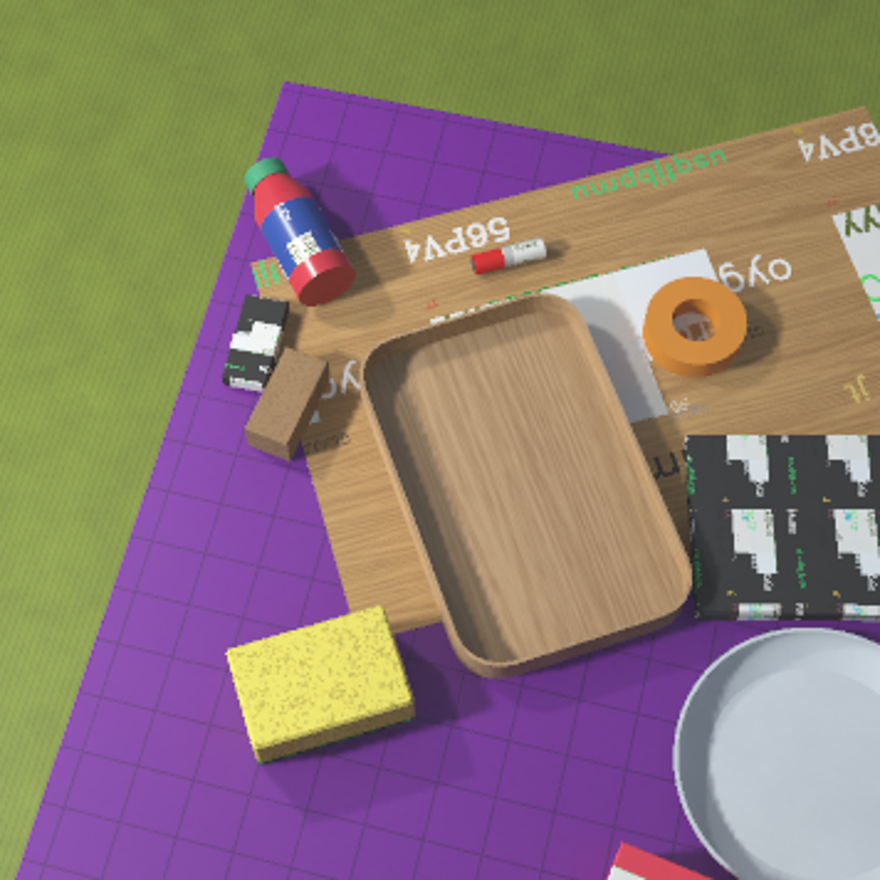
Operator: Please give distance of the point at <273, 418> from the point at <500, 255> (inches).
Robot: 7.8 inches
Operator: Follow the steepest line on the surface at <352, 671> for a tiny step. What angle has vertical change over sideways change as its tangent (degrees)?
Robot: 0°
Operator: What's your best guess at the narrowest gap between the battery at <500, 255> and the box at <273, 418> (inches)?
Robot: 5.0 inches
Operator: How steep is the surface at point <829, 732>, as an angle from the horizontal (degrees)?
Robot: 0°
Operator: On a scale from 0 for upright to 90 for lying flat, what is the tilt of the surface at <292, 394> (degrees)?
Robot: 89°
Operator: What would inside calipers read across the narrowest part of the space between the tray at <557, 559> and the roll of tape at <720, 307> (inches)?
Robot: 1.5 inches
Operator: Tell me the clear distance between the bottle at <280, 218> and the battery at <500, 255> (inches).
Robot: 3.2 inches
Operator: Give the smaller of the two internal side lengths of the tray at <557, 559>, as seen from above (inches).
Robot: 5.9 inches
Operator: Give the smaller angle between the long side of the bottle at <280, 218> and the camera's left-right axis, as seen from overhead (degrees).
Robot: 63°
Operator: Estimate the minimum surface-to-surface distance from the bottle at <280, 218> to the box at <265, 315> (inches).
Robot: 0.3 inches
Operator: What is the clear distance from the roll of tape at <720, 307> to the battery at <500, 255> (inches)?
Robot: 3.1 inches
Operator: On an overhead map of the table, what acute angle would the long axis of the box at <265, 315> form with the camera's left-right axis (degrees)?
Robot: 78°
